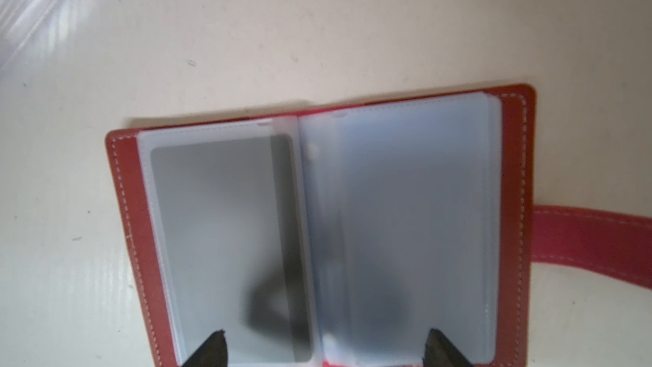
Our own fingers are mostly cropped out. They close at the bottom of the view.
(1) I'm aiming for the red cover near (518,96): left or right from here? Format: JSON
Solution: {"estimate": "right"}
(2) From the fingertips, how far forward (along the gripper axis) is the red cover near (518,96)? (in mm) Format: JSON
Solution: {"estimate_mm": 41}
